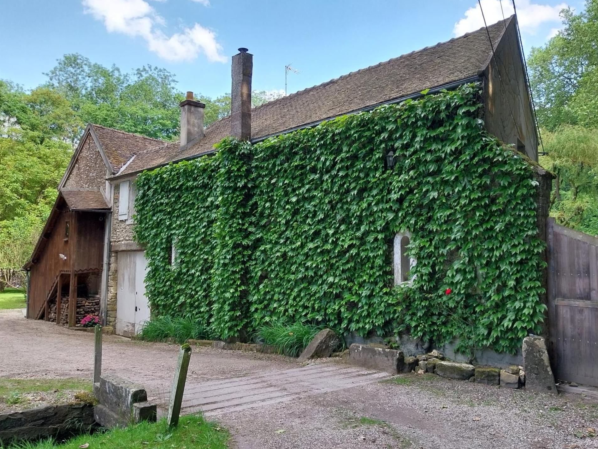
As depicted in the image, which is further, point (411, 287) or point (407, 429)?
point (411, 287)

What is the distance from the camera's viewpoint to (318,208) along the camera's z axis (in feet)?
31.0

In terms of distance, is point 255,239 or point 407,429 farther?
point 255,239

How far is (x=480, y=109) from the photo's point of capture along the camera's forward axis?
752 centimetres

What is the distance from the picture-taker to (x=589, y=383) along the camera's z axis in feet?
20.9

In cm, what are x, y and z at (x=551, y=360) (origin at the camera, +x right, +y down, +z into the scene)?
(358, 193, 675)

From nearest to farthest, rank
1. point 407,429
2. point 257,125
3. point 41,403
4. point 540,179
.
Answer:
point 407,429 → point 41,403 → point 540,179 → point 257,125

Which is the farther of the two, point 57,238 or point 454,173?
point 57,238

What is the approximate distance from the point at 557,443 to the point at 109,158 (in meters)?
16.9

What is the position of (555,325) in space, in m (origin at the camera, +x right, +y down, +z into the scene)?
(3.63, 1.43, 6.72)

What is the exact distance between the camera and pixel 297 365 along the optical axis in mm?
8253

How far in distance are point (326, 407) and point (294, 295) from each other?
175 inches

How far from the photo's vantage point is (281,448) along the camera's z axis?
4.21 m

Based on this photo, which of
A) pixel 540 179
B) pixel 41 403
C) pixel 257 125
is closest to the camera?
pixel 41 403

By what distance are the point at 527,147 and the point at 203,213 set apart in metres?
8.82

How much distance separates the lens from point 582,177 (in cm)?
1875

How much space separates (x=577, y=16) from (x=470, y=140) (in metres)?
25.5

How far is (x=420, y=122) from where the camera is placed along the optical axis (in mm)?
7866

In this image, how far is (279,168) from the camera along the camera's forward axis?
406 inches

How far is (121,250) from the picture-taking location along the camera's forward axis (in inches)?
643

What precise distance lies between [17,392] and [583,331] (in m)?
7.42

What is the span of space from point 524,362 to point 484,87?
14.4 ft

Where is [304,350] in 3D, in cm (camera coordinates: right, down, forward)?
(10, 232, 879)
